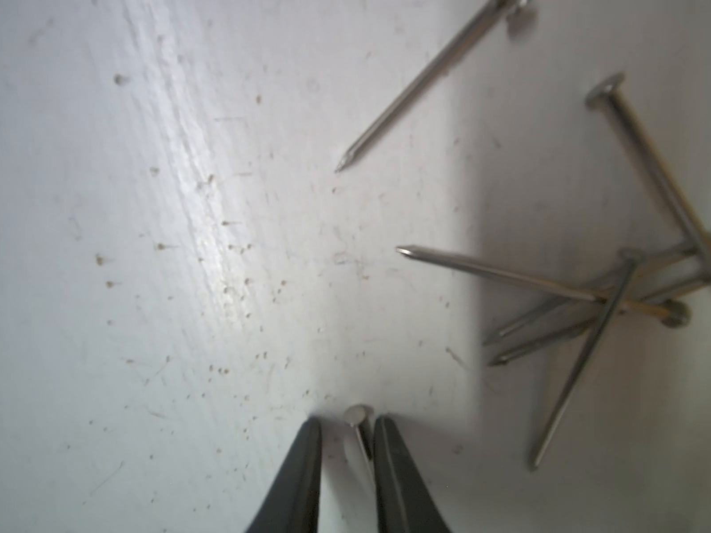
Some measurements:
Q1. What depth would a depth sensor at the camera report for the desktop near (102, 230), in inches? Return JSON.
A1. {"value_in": 3}

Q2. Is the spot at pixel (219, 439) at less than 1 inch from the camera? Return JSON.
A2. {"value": false}

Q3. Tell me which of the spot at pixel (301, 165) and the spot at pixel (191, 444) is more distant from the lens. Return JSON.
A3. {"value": "spot at pixel (191, 444)"}

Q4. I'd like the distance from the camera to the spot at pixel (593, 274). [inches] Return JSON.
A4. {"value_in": 3}

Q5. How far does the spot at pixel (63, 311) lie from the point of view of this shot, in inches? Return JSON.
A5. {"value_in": 3}

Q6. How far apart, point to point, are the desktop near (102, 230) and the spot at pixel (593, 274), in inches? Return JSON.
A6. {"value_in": 5}

